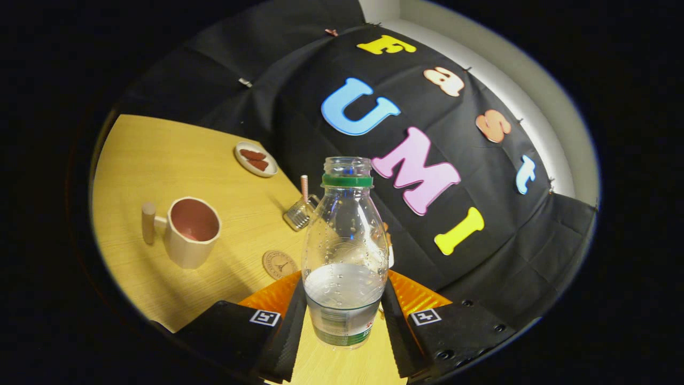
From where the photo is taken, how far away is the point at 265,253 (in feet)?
1.10

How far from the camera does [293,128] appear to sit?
0.78 meters

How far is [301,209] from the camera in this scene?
1.652 feet

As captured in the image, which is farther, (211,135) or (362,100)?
(362,100)

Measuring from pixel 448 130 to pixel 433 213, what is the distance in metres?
0.45

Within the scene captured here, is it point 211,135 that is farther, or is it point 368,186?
point 211,135

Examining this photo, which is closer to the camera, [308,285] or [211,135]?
[308,285]

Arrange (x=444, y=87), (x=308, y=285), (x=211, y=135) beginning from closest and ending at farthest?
(x=308, y=285) → (x=211, y=135) → (x=444, y=87)

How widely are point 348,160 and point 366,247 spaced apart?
59 mm

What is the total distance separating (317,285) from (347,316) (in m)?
0.04

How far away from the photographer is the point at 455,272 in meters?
0.70

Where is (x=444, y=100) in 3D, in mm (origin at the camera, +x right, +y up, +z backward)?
(497, 574, -643)

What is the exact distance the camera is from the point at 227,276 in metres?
0.22

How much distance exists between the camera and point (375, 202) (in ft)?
2.41

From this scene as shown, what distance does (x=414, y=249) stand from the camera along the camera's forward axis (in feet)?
2.39

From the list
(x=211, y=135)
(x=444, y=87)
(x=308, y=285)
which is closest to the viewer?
(x=308, y=285)

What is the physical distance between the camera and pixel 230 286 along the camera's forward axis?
0.21 metres

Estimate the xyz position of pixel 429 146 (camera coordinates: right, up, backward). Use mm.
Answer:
(365, 266, -678)

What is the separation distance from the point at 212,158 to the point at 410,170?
75.9 centimetres

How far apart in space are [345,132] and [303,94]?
36.7 centimetres

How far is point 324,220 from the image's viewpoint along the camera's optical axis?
103mm

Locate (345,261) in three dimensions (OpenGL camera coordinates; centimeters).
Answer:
(-0.1, -4.1, -9.6)

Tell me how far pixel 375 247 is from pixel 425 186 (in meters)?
0.68
